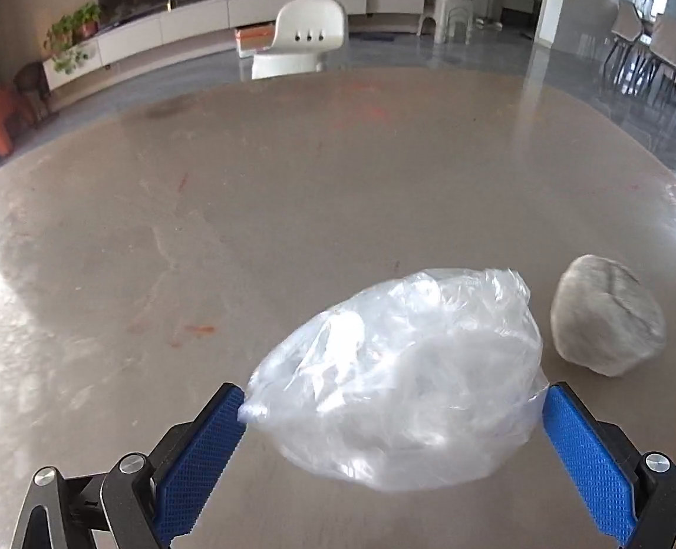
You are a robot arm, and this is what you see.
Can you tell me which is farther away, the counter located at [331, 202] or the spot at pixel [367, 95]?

spot at pixel [367, 95]

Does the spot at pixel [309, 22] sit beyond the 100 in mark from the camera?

no

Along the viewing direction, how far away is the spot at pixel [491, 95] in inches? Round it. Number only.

14

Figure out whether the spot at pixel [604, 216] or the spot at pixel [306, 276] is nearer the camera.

spot at pixel [306, 276]

